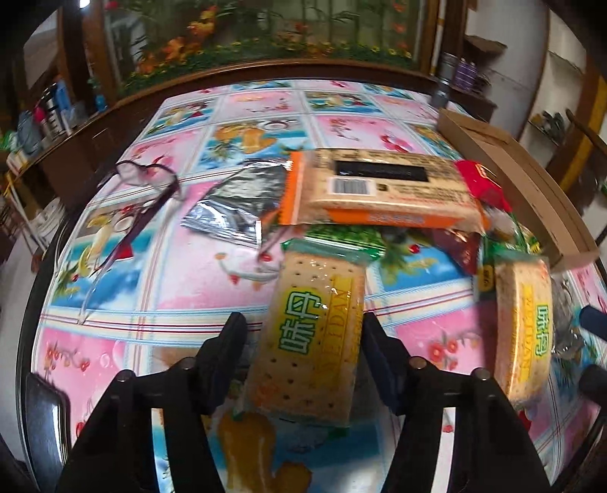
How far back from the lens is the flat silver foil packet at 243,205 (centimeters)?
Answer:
approx. 15.3 cm
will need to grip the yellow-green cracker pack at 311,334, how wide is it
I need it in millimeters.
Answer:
approx. 46 mm
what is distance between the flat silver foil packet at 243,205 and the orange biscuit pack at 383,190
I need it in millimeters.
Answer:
approx. 91 mm
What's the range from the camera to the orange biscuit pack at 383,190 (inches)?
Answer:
approx. 4.8 in
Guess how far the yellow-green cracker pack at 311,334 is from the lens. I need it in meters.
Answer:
approx. 0.102 m
